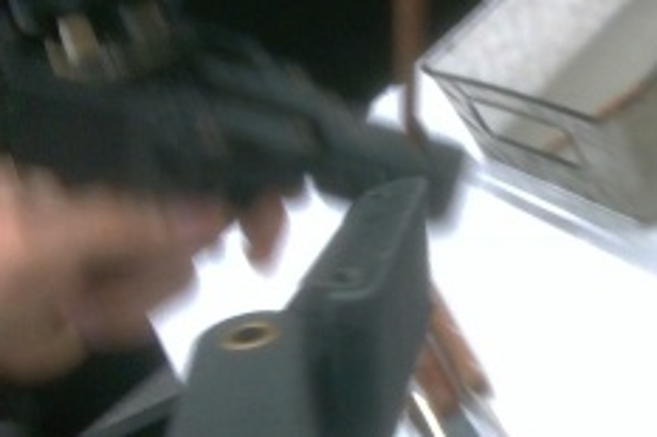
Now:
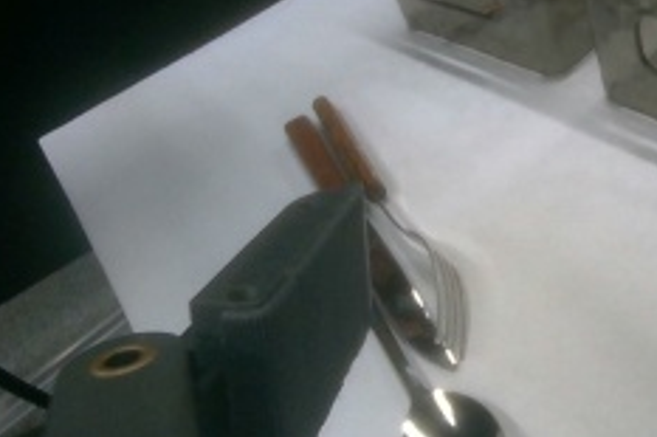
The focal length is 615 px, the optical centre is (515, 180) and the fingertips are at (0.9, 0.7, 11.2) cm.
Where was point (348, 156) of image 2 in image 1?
[445, 344]
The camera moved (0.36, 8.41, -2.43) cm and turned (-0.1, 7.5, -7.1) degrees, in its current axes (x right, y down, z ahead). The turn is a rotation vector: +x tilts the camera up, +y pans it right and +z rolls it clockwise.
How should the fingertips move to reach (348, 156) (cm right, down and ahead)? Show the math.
Match in image 1: (445, 344)
Lens distortion: small
Without the rotation = (445, 344) rotated by (0.1, -7.5, 7.1) degrees = (342, 332)
Parallax in y = 332 − 156 = 176 px
Pixels from centre = 332 − 180 = 152 px
Depth = (focal length × move down − pixels from centre × move ahead) / parallax = (615 × 8.41 − 152 × (-2.43)) / 176 = (5172.15 − (-369.36)) / 176 = 5541.51 / 176 = 31.5 cm
Right of the camera = (x − centre x) × depth / focal length = (348 − 515) × 31.5 / 615 = -8.6 cm
Down from the camera = (y − centre y) × depth / focal length = (156 − 180) × 31.5 / 615 = -1.2 cm
From the fingertips = (right, down, depth) − fingertips = (-8.6, -1.2, 31.5) − (0.9, 0.7, 11.2) = (-9.5, -1.9, 20.3) cm
Between the fingers? no
